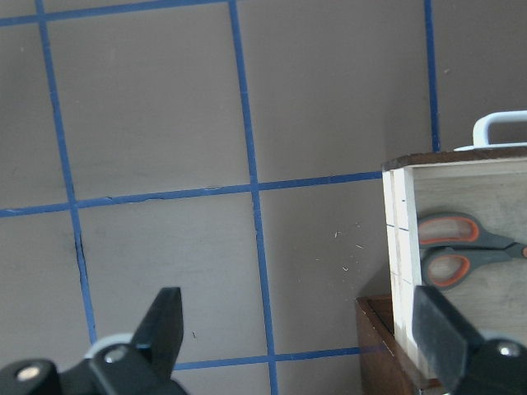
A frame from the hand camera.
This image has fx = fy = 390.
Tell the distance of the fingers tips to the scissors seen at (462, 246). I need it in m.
roughly 0.288 m
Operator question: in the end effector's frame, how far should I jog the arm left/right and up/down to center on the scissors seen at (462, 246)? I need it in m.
In the gripper's own frame, pointing the fingers straight at the scissors seen at (462, 246) calls for a shift of 0.175 m to the right and 0.057 m down.
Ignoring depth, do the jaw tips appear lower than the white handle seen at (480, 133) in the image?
Yes.
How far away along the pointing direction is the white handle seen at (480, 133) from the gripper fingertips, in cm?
That'd be 21.4 cm.
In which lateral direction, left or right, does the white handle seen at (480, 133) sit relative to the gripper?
Right for the white handle seen at (480, 133).
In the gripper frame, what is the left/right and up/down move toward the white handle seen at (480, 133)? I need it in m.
It's 0.177 m to the right and 0.055 m up.
